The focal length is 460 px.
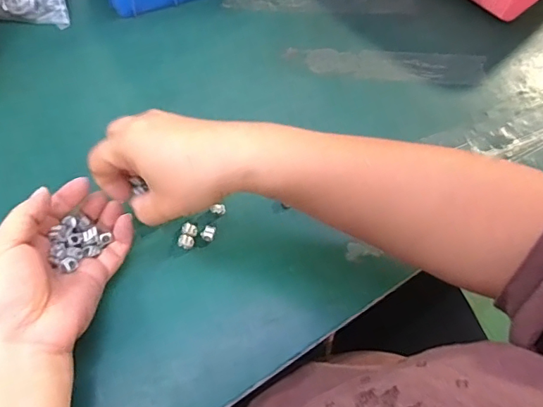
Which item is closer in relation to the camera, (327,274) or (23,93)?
(327,274)

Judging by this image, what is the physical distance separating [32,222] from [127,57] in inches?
8.63

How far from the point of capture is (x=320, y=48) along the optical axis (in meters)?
0.48

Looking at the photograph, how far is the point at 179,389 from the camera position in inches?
12.96

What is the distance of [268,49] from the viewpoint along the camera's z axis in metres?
0.47

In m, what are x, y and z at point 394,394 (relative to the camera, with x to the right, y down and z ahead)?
(0.062, 0.095, 0.246)

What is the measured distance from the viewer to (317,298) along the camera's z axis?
0.37 metres

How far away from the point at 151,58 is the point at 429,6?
1.096ft

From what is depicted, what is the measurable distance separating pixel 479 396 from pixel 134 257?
25.1cm

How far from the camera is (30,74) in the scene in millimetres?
432

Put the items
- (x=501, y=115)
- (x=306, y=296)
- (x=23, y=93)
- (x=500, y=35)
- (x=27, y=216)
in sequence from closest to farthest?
1. (x=27, y=216)
2. (x=306, y=296)
3. (x=23, y=93)
4. (x=501, y=115)
5. (x=500, y=35)

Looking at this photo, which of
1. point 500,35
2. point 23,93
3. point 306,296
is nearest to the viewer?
point 306,296

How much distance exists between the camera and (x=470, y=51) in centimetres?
50.6

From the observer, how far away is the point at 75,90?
42.7 centimetres

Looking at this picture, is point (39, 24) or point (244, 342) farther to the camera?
point (39, 24)

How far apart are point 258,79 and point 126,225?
8.00 inches

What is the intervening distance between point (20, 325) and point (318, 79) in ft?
1.11

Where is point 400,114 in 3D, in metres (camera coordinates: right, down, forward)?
(0.131, -0.092, 0.461)

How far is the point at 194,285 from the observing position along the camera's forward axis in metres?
0.36

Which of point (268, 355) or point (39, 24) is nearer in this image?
point (268, 355)

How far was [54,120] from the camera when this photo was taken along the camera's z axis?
41.0cm

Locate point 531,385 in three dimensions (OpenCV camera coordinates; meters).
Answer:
(0.119, 0.082, 0.225)

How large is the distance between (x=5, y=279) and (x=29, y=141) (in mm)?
176
